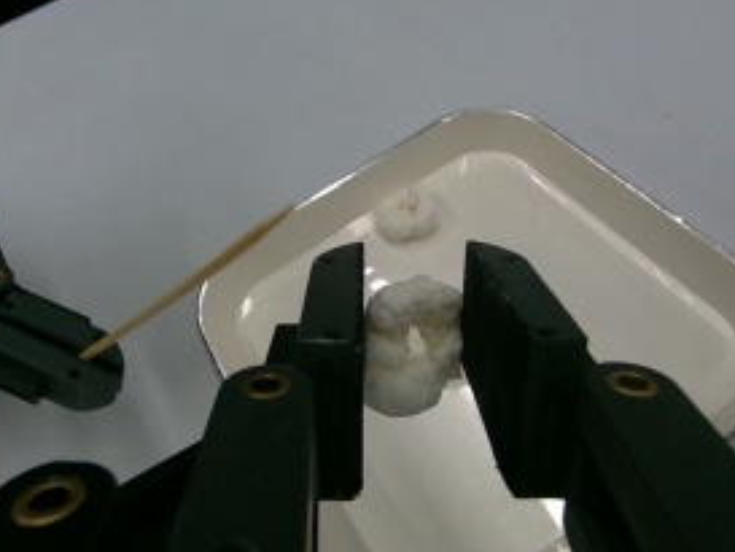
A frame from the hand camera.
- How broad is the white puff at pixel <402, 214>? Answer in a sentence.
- That'd be about 23 millimetres.
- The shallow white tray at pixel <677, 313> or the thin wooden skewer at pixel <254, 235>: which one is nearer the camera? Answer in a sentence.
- The shallow white tray is the nearer one.
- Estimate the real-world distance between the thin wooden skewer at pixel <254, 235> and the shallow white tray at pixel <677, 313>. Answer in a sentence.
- They're about 148 millimetres apart.
